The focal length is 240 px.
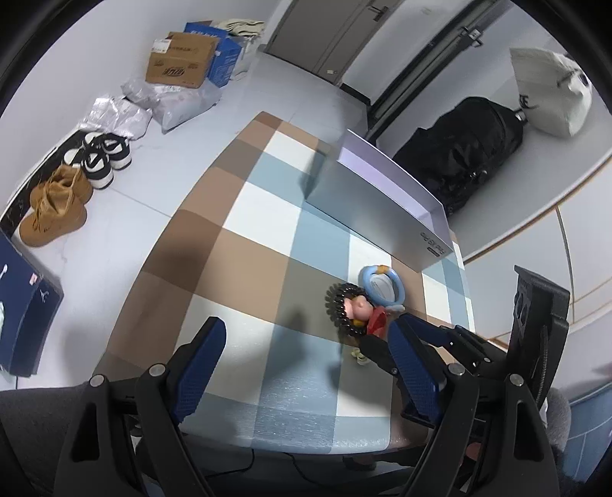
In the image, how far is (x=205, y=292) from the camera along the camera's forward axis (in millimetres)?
157

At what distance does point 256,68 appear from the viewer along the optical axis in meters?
1.344

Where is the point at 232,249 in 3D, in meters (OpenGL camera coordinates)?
(-0.058, 0.009, -0.183)

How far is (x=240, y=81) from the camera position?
1141 mm

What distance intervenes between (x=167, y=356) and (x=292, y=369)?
8.9 centimetres

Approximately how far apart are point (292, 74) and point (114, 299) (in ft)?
6.801

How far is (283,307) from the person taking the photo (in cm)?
18.2

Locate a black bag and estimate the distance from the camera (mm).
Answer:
(471, 142), 401 mm

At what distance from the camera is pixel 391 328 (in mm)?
104

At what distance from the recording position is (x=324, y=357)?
0.178m

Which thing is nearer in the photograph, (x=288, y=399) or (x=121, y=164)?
(x=288, y=399)

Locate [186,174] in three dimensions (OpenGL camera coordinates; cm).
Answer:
(-40.1, 29.0, -68.3)

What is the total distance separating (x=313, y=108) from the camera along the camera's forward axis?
1.360 m

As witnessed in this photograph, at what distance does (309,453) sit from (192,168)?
835 mm

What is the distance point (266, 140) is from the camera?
26.9 centimetres

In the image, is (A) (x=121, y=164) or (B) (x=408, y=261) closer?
(B) (x=408, y=261)

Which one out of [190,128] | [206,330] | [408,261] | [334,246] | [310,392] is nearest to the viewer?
[206,330]

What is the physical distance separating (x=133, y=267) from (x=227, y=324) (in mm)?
518
